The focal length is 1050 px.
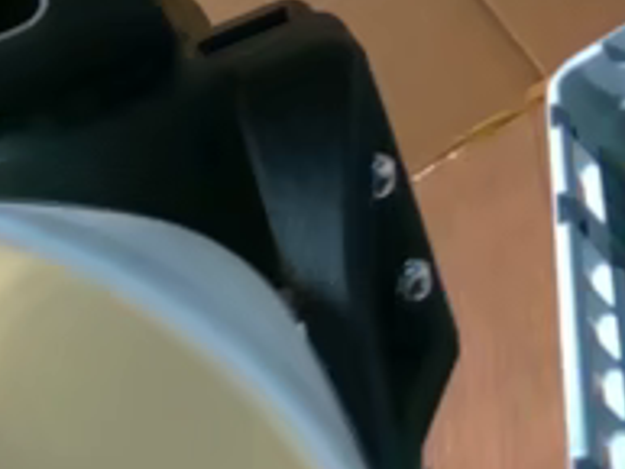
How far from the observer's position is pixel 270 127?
160mm

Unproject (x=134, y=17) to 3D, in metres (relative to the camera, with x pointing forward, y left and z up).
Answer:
(0.177, 0.030, 0.036)

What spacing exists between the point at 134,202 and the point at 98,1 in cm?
3.4

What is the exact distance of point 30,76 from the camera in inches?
7.11

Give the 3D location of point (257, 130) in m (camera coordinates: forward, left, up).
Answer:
(0.160, 0.009, 0.016)

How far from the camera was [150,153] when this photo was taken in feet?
0.560

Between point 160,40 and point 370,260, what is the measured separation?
0.063 m

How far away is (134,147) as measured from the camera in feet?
0.559

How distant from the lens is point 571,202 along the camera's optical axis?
0.574m

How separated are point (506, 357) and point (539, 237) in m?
0.105

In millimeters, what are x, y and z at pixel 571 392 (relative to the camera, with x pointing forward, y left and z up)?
(465, -113, -70)

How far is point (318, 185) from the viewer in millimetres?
150

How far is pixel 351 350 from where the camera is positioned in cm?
13.2

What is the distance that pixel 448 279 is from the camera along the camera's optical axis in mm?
773

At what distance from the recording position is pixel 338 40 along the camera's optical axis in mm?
168
